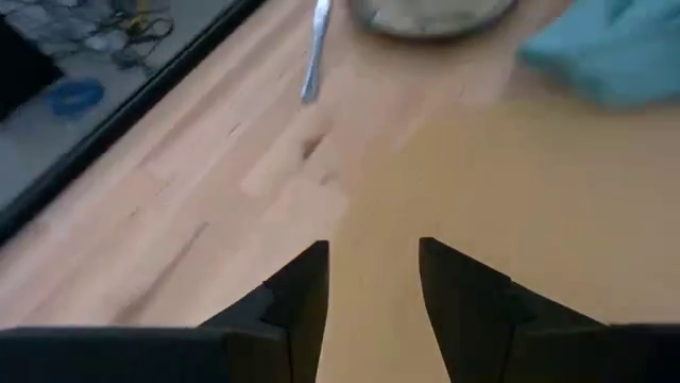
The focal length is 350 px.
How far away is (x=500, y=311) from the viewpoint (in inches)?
2.42

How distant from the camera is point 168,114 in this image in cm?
40.8

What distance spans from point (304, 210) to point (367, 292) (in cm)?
9.3

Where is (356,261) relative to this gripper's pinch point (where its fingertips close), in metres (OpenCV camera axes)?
(0.001, 0.033, 0.164)

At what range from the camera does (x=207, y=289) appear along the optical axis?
282mm

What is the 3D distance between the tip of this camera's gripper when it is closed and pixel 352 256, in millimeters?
169

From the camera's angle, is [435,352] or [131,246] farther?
[131,246]

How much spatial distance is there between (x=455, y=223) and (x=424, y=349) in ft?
0.323

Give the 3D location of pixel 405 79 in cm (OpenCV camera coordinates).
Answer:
(6.8, -12.6, 37.4)

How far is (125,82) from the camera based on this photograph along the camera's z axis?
1.848 meters

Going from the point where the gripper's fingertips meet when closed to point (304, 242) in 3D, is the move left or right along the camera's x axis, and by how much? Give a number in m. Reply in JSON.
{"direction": "left", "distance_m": 0.042}

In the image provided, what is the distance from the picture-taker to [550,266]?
241mm

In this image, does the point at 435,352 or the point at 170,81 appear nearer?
the point at 435,352

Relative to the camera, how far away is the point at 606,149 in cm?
28.8

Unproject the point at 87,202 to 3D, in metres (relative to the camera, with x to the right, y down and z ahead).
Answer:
(-0.266, 0.008, 0.355)

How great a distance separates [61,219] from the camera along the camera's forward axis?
13.71 inches

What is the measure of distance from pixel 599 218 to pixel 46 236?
49.4 centimetres

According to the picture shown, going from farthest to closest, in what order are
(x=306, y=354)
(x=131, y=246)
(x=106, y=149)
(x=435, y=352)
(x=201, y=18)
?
(x=201, y=18)
(x=106, y=149)
(x=131, y=246)
(x=435, y=352)
(x=306, y=354)

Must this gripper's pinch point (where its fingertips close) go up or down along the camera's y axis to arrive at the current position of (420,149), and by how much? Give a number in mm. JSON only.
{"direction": "up", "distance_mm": 61}

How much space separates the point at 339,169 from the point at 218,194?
12.0cm

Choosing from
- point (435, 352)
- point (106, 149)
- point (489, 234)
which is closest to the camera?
point (435, 352)

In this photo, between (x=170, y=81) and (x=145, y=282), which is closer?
(x=145, y=282)

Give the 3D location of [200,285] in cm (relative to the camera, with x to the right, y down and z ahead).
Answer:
(-11.9, 7.5, 28.5)

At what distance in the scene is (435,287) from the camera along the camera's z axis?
90mm

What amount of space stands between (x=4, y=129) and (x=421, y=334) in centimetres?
247.9

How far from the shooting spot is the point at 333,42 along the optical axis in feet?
1.413

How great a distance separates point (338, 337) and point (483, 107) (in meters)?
0.250
